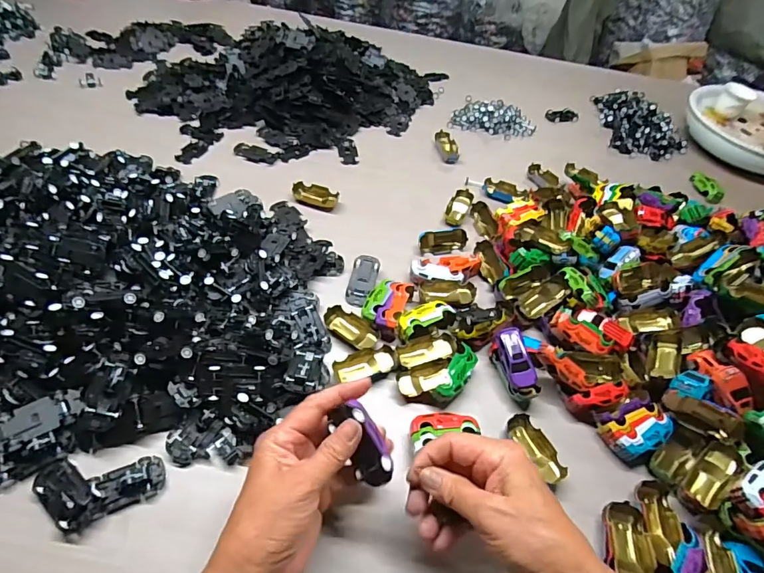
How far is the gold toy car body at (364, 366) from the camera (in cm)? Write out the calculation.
Edges: (333, 374), (396, 360)
Real size ~ 6.6 cm
Apparent size = sqrt((396 - 333)**2 + (374 - 360)**2) = 65 px
Focal length ~ 440 px
Depth = focal length * real size / apparent size = 440 * 6.6 / 65 = 44.7 cm
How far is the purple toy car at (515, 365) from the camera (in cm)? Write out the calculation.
Edges: (500, 330), (529, 403)
Real size ~ 7.9 cm
Apparent size = sqrt((529 - 500)**2 + (403 - 330)**2) = 79 px
Depth = focal length * real size / apparent size = 440 * 7.9 / 79 = 44.0 cm
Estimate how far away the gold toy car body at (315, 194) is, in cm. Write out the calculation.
Edges: (291, 189), (338, 202)
Real size ~ 6.6 cm
Apparent size = sqrt((338 - 291)**2 + (202 - 189)**2) = 49 px
Depth = focal length * real size / apparent size = 440 * 6.6 / 49 = 59.3 cm
